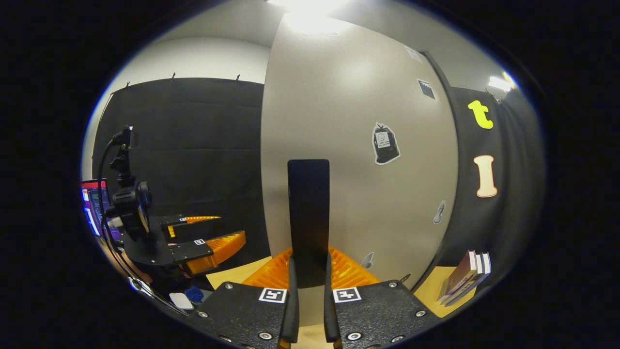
**Estimate, in the real 3D scene, the distance from point (384, 155) to the grey door at (353, 145). (in m)**
0.033 m

**Estimate, in the real 3D scene, the distance from point (291, 167) to point (346, 214). (in m)**
0.076 m

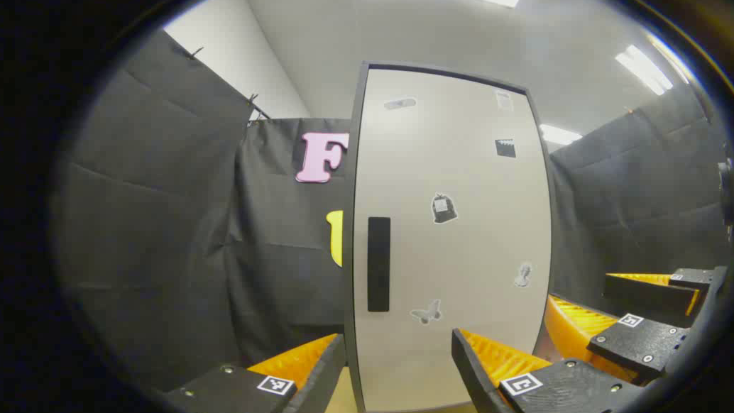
**Estimate, in the real 3D scene, the distance from point (580, 194) to point (235, 279). (in m)**
1.813 m

**Estimate, in the real 3D scene, the distance from point (517, 136) to point (524, 81). (in m)**
2.131 m

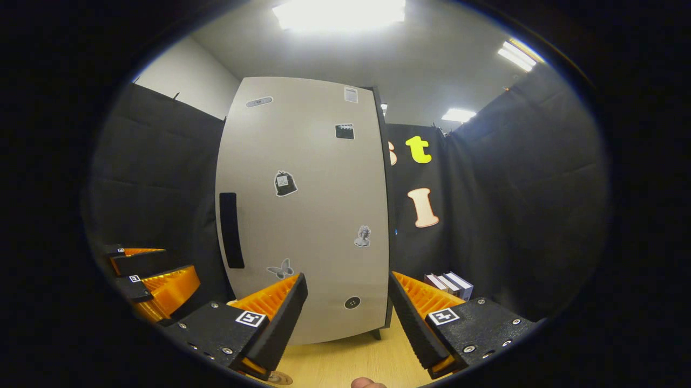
**Estimate, in the real 3D scene, the distance from the door at (308, 216) to point (207, 218). (in m)**
0.595 m

**Estimate, in the real 3D scene, the distance from point (400, 94) to point (350, 71). (in m)**
0.816 m

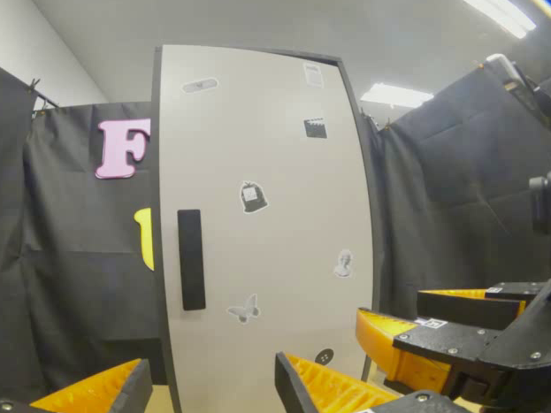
**Estimate, in the real 3D scene, the distance from point (112, 220) to point (305, 25). (in m)**
2.201 m

**Estimate, in the real 3D scene, the distance from point (144, 150) to point (98, 225). (in m)**
0.468 m

